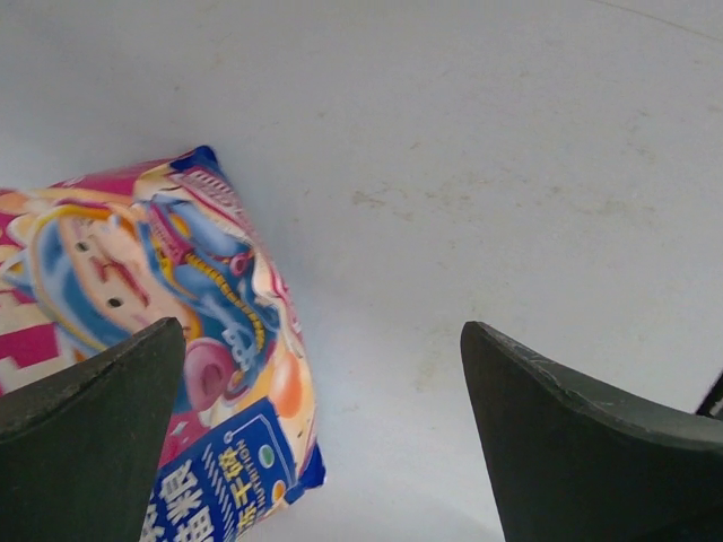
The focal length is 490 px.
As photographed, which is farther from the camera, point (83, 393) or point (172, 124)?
point (172, 124)

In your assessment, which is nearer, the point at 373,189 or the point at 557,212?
the point at 557,212

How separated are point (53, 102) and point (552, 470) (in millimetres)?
520

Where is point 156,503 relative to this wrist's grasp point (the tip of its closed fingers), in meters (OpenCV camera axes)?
(-0.067, 0.073, 0.035)

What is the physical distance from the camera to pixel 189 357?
0.201 meters

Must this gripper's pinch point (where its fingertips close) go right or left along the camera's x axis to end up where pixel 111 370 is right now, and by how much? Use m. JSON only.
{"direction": "left", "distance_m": 0.038}

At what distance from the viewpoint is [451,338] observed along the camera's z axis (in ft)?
1.217

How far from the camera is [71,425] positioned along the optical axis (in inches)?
3.18

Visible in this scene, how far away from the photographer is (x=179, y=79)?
15.89 inches

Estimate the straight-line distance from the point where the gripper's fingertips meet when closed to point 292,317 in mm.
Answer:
171

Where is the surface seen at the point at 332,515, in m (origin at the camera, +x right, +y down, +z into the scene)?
(-0.025, 0.210, 0.414)

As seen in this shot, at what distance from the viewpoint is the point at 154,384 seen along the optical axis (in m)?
0.121

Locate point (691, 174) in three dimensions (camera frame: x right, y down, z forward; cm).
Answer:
(20.7, -6.1, 32.0)

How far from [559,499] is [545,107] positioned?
30.2 cm

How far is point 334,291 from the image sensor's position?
390 millimetres

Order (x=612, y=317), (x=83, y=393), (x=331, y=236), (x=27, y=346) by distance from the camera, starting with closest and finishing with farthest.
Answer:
(x=83, y=393) → (x=27, y=346) → (x=612, y=317) → (x=331, y=236)

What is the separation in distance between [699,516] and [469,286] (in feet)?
1.001

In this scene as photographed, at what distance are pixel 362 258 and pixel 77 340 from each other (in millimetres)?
245

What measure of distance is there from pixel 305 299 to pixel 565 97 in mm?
238

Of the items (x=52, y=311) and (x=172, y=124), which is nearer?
(x=52, y=311)

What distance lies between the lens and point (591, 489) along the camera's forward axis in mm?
80

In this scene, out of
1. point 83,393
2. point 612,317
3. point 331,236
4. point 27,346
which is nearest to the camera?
point 83,393

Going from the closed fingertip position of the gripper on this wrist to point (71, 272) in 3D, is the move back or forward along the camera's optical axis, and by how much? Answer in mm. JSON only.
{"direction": "forward", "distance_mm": 28}

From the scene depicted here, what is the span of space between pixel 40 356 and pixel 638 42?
0.368 m

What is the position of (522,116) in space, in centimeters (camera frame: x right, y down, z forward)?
(10.9, -10.6, 34.1)

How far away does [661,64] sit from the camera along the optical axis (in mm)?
317

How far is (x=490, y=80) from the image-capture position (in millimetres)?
343
